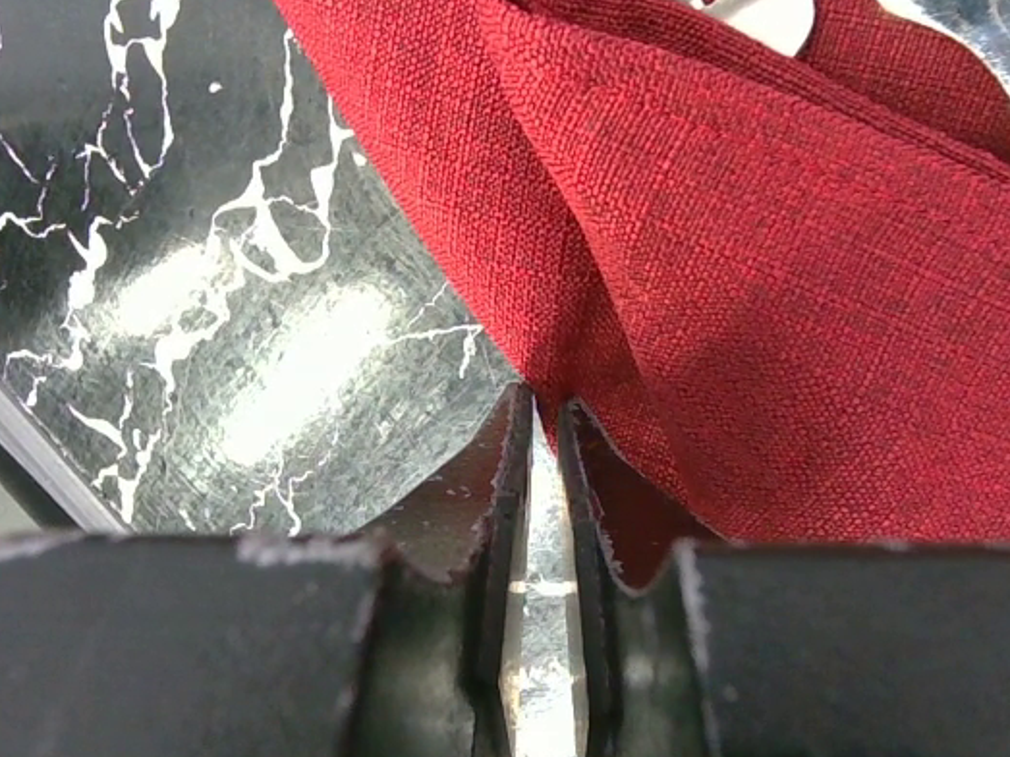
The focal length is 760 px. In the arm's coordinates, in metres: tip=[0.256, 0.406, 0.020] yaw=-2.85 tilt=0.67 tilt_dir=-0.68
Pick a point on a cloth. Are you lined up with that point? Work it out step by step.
Cloth: pixel (815, 275)
Spot straight below the gripper: (541, 409)
Offset right in the picture: about 0.050 m
Offset up in the picture: about 0.037 m
Picture right, in the arm's axes = (cos(yaw), sin(yaw)) = (cos(-2.85), sin(-2.85)) = (-0.958, -0.287)
Picture up, in the arm's axes = (-sin(yaw), cos(yaw)) = (0.287, -0.958)
Move = offset right * picture right + offset up * picture up = 0.050 * (-0.958, -0.287) + 0.037 * (0.287, -0.958) = (-0.037, -0.050) m
Goal = tip + move = (0.256, 0.406) + (-0.037, -0.050) = (0.219, 0.356) m
Length of the move = sqrt((-0.037)^2 + (-0.050)^2) = 0.062 m
Lined up (within 0.02 m)? 0.062 >= 0.02, so no
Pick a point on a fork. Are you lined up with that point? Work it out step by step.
Fork: pixel (767, 4)
Spot straight below the gripper: (541, 409)
Offset right in the picture: about 0.038 m
Offset up in the picture: about 0.073 m
Picture right, in the arm's axes = (cos(yaw), sin(yaw)) = (cos(-2.85), sin(-2.85)) = (-0.958, -0.287)
Picture up, in the arm's axes = (-sin(yaw), cos(yaw)) = (0.287, -0.958)
Move = offset right * picture right + offset up * picture up = 0.038 * (-0.958, -0.287) + 0.073 * (0.287, -0.958) = (-0.015, -0.081) m
Goal = tip + move = (0.256, 0.406) + (-0.015, -0.081) = (0.241, 0.325) m
Length of the move = sqrt((-0.015)^2 + (-0.081)^2) = 0.082 m
Lined up (within 0.02 m)? 0.082 >= 0.02, so no
